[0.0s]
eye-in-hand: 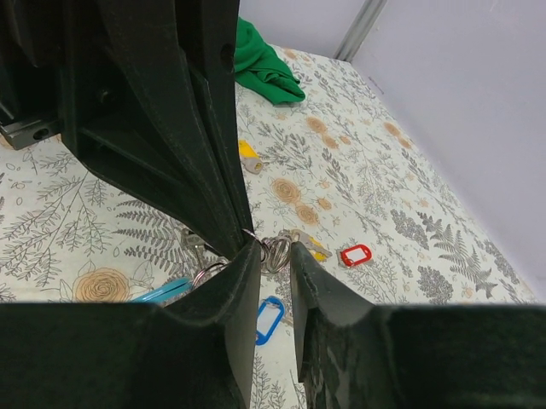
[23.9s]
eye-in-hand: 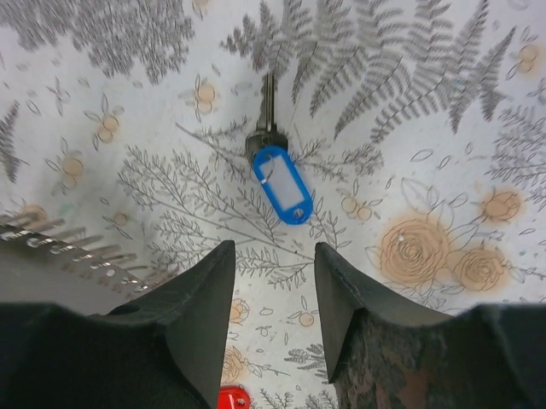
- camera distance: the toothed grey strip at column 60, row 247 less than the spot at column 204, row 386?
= no
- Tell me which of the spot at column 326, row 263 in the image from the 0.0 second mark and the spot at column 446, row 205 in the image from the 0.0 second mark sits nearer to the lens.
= spot at column 326, row 263 in the image from the 0.0 second mark
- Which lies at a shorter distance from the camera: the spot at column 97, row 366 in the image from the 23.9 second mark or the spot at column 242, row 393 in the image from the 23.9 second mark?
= spot at column 97, row 366 in the image from the 23.9 second mark
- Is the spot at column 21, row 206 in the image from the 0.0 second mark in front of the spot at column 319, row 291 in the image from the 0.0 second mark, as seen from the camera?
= no
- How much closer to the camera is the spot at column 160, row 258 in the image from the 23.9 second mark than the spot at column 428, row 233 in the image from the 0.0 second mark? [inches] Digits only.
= 11.4
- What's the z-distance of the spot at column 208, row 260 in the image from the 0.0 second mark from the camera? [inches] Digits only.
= 12.5
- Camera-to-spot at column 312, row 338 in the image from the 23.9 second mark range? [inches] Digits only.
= 8.3
